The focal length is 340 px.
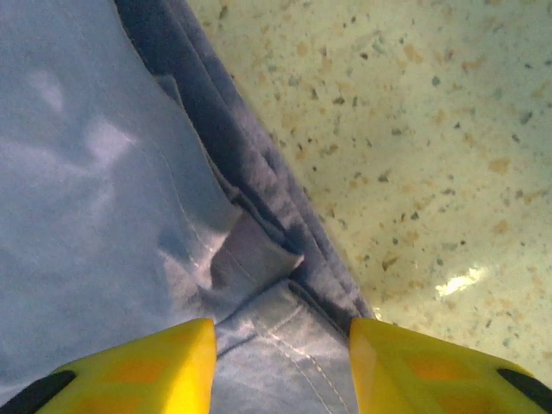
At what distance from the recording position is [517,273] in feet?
0.30

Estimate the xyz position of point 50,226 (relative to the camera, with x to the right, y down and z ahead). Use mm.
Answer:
(-74, 5, 109)

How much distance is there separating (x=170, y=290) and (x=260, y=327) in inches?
1.22

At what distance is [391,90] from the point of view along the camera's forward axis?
0.09 m

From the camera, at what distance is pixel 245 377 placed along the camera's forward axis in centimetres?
11.1

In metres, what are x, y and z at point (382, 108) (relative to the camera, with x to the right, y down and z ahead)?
(0.027, -0.027, 0.087)

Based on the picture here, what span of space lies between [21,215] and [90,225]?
24 mm

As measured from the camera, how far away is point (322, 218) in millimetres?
99

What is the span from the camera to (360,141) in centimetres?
9.1

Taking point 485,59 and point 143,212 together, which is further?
point 143,212

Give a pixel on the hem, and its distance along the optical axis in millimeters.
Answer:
(276, 328), 103 millimeters

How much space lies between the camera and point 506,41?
0.08m

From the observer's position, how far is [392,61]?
0.08 metres

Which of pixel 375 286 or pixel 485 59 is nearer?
pixel 485 59

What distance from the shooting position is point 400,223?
0.10 metres

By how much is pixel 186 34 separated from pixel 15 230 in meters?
0.09

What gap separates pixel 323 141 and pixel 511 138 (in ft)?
0.15
